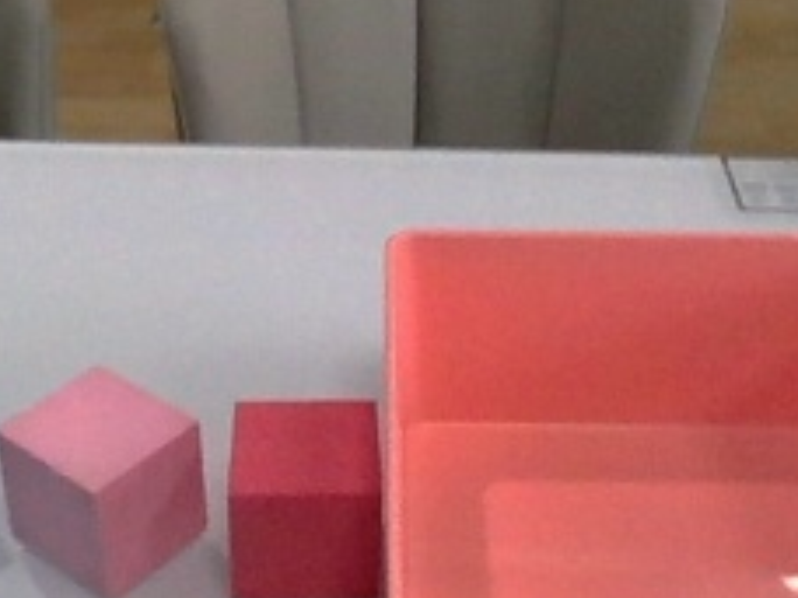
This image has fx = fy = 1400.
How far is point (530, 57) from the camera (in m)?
1.182
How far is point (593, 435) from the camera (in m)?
0.664
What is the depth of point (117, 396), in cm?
59.0
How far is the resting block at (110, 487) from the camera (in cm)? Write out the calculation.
Actual size ~ 8.5 cm
Edge pixels: (44, 398), (166, 561)
Size in the image = sqrt((166 - 44)**2 + (561 - 398)**2) = 204 px
Distance from the camera = focal length * actual size / size in the image = 1400 * 8.5 / 204 = 58.3 cm
